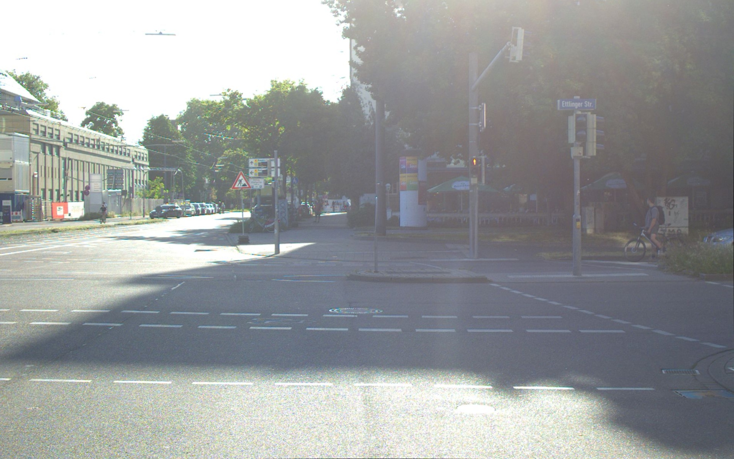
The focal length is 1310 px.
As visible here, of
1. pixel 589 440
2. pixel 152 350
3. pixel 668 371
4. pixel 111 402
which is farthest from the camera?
pixel 152 350

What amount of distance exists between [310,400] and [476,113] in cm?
3620

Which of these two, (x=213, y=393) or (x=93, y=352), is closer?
(x=213, y=393)

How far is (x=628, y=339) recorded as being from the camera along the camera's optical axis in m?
15.6

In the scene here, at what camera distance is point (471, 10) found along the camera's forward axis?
46.8m

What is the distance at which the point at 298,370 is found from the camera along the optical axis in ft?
40.9

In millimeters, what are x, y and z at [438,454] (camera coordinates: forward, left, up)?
(8503, -478, -1477)

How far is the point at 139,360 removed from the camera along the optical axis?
13033 millimetres

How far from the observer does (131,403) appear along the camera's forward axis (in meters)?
10.3

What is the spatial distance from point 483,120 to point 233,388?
2999cm

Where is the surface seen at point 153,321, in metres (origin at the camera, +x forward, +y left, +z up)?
(17.05, 2.74, -1.25)

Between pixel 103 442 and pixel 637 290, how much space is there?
50.4ft

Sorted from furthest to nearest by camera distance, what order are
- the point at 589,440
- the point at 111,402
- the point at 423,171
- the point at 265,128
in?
the point at 265,128
the point at 423,171
the point at 111,402
the point at 589,440

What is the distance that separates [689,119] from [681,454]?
126 feet

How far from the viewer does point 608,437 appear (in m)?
9.19

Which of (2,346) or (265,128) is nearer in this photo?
(2,346)

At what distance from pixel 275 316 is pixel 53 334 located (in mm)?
3605

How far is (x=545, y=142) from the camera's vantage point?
48.6 meters

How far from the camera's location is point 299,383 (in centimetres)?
1162

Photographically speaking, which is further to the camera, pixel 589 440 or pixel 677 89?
pixel 677 89

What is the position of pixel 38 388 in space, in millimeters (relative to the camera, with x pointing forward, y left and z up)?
(10969, 2728, -1363)

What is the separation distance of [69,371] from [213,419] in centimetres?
289

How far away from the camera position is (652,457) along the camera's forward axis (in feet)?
28.0
